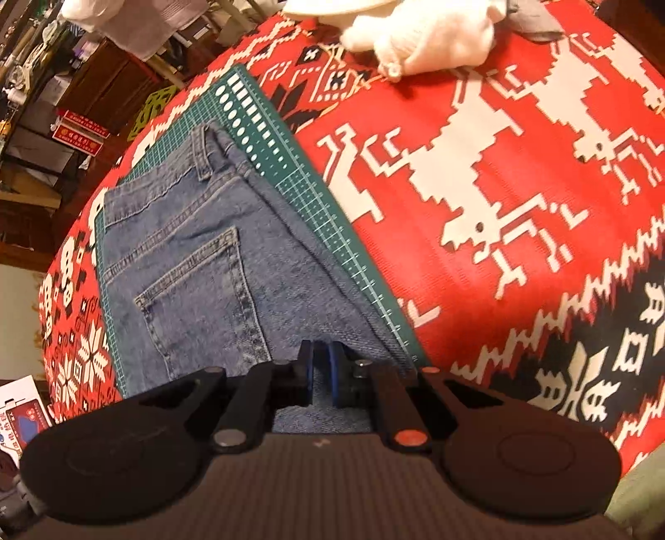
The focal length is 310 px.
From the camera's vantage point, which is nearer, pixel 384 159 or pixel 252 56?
pixel 384 159

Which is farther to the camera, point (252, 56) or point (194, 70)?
point (194, 70)

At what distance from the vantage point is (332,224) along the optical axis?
0.198m

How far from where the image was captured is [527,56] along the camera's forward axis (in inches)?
6.02

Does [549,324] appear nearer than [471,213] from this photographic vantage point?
Yes

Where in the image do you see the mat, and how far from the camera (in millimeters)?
(299, 182), 214 millimeters

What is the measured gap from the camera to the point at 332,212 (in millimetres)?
200

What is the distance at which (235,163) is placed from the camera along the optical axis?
0.227 metres

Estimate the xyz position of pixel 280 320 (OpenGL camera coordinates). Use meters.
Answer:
(-0.024, -0.029, -0.186)

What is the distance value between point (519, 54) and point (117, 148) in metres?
1.931

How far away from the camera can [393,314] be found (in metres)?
0.172

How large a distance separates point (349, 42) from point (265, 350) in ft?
0.771

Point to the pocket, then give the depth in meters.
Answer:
(199, 299), 0.213 meters

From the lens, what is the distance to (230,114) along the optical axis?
26.5cm

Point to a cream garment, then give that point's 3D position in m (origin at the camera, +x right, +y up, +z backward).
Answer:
[432,37], at (0.070, 0.147, -0.142)

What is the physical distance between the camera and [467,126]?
0.170 meters

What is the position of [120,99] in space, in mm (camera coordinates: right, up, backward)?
(-1155, 1001, -1292)

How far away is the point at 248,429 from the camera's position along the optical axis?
5.7 centimetres

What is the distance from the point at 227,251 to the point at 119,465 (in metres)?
0.179

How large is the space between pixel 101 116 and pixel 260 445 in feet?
6.798
